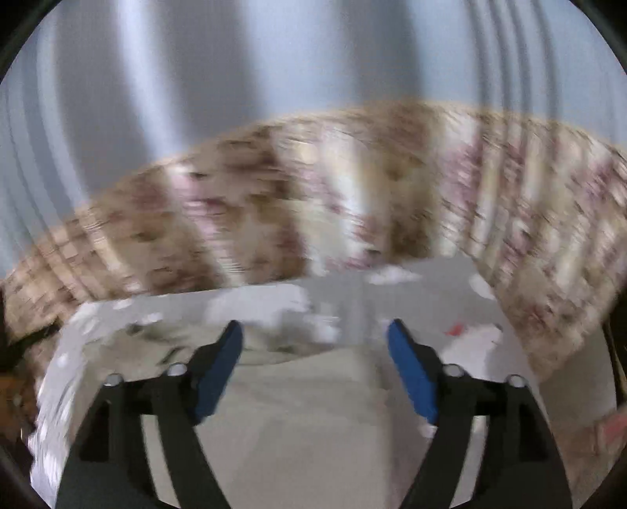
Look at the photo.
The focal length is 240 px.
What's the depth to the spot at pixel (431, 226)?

44 cm.

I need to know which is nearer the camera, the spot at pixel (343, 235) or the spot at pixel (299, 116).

The spot at pixel (299, 116).

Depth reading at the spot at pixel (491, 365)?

20 cm.

